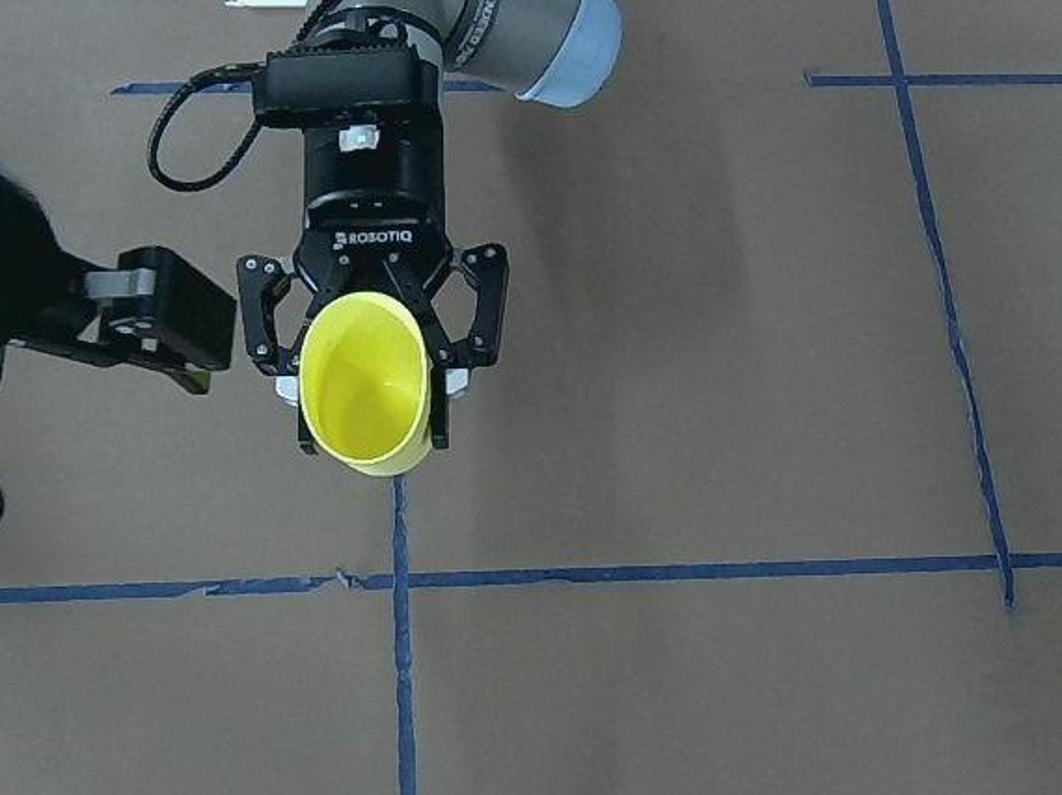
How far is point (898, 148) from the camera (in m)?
0.999
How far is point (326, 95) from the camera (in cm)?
67.4
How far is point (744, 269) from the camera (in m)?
0.943
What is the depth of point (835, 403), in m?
0.902
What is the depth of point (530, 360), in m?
0.906
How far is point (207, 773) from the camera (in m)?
0.781
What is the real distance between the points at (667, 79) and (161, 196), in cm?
40.2
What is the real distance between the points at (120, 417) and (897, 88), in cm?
64.7
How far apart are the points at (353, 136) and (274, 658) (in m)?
0.337
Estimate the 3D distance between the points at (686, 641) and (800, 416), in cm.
18.5
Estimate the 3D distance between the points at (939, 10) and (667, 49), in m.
0.236
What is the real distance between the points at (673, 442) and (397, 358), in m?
0.312
